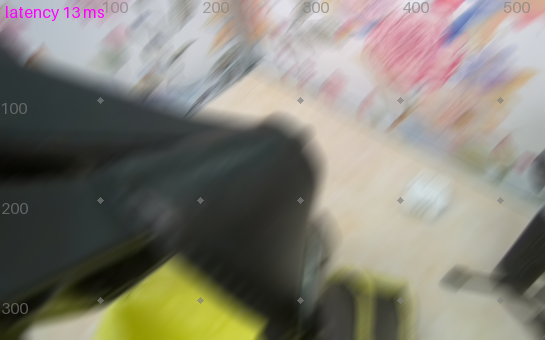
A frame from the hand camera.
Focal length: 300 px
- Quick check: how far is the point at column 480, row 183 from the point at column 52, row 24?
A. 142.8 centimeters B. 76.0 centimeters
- B
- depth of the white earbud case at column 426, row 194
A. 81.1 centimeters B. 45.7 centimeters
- B
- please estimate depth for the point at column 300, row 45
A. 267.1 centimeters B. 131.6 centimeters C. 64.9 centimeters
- C
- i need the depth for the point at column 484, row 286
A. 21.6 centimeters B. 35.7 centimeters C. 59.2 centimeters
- B
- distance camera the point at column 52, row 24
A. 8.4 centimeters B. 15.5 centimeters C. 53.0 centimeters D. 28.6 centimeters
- C
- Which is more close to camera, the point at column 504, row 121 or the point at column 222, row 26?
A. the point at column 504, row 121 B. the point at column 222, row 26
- A
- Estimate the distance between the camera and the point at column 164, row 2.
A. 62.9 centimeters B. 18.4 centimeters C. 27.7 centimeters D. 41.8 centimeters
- A
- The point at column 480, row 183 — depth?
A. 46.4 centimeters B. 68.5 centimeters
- A
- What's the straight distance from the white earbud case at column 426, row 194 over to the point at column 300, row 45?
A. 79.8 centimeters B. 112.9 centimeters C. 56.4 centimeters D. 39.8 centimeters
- D
